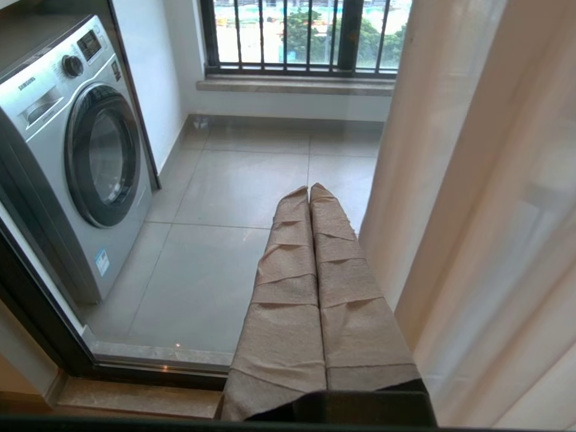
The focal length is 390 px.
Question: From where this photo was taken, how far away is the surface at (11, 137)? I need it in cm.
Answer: 84.8cm.

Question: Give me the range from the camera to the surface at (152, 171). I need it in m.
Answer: 1.538m.

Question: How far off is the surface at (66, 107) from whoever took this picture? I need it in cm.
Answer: 98.9cm.

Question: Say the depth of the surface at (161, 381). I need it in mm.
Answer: 1093mm.

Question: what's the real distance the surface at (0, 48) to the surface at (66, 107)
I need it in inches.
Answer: 7.3in.

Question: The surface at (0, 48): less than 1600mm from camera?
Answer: Yes.

